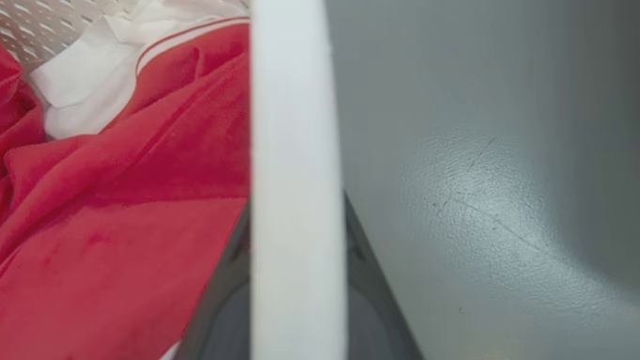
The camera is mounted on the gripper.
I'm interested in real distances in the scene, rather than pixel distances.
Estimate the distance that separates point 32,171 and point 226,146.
roughly 9 cm
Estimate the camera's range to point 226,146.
Its depth is about 18 cm.
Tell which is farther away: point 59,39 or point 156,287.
Looks like point 59,39.
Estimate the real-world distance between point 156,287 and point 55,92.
12 cm
